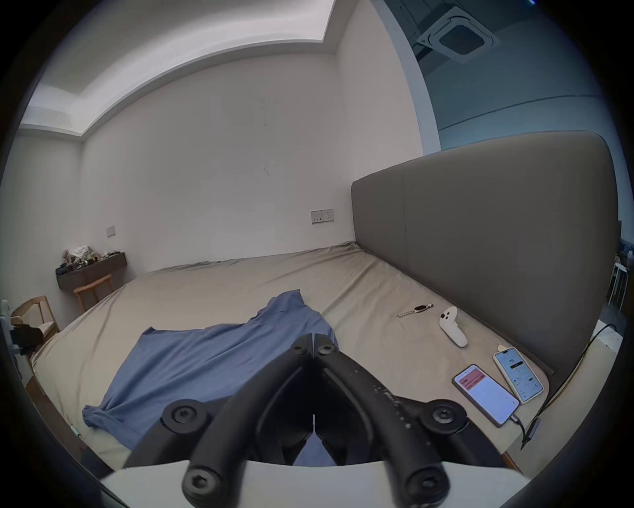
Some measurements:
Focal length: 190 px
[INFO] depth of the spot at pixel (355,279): 32.5 inches
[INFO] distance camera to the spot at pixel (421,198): 23.8 inches
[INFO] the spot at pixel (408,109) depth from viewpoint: 23.5 inches
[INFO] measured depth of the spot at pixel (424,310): 20.7 inches
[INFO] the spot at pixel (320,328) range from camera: 20.3 inches
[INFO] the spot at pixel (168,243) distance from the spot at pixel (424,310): 72.6 inches
